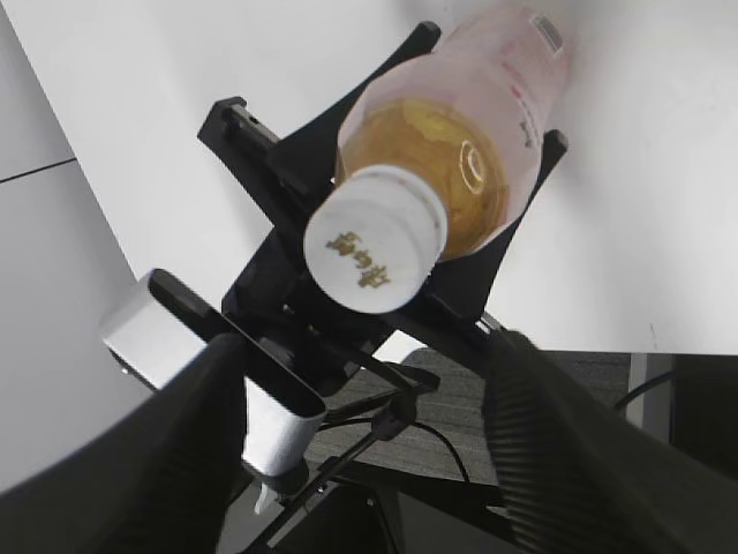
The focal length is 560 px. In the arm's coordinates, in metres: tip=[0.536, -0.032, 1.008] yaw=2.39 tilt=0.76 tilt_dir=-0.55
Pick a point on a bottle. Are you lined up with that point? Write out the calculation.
Bottle: at (442, 137)
Going straight down, the gripper lands at: (692, 116)
Offset right in the image ≈ -0.032 m
Offset up in the image ≈ 0.027 m, after correcting for the viewing angle (in raw pixels, the point is below the landing spot)
Image right, in the arm's axes = (cos(yaw), sin(yaw)) = (cos(2.39), sin(2.39)) = (-0.731, 0.683)
Image up, in the arm's axes = (-sin(yaw), cos(yaw)) = (-0.683, -0.731)
Move = offset right * image right + offset up * image up = -0.032 * (-0.731, 0.683) + 0.027 * (-0.683, -0.731) = (0.005, -0.042) m
Goal = tip + move = (0.536, -0.032) + (0.005, -0.042) = (0.541, -0.074) m
Length of the move = sqrt(0.005^2 + (-0.042)^2) = 0.042 m
Lined up (within 0.02 m)? 0.042 >= 0.02, so no
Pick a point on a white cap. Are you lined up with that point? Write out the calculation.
White cap: at (375, 239)
Going straight down, the gripper lands at: (692, 116)
Offset right in the image ≈ -0.019 m
Offset up in the image ≈ 0.016 m, after correcting for the viewing angle (in raw pixels, the point is below the landing spot)
Image right, in the arm's axes = (cos(yaw), sin(yaw)) = (cos(2.39), sin(2.39)) = (-0.731, 0.683)
Image up, in the arm's axes = (-sin(yaw), cos(yaw)) = (-0.683, -0.731)
Move = offset right * image right + offset up * image up = -0.019 * (-0.731, 0.683) + 0.016 * (-0.683, -0.731) = (0.003, -0.025) m
Goal = tip + move = (0.536, -0.032) + (0.003, -0.025) = (0.539, -0.057) m
Length of the move = sqrt(0.003^2 + (-0.025)^2) = 0.025 m
Lined up (within 0.02 m)? 0.025 >= 0.02, so no
